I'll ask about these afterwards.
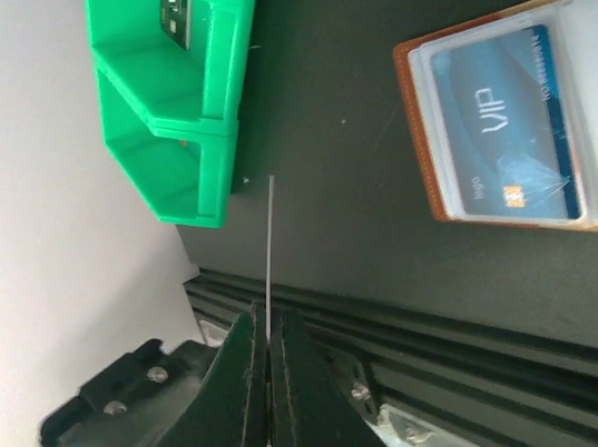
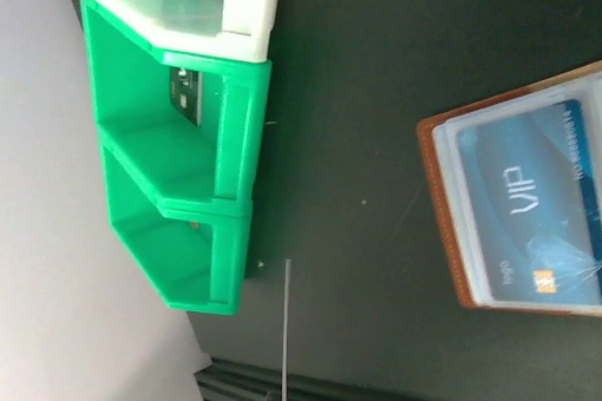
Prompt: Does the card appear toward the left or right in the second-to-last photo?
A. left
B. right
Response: B

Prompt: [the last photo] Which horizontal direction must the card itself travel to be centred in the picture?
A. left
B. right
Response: A

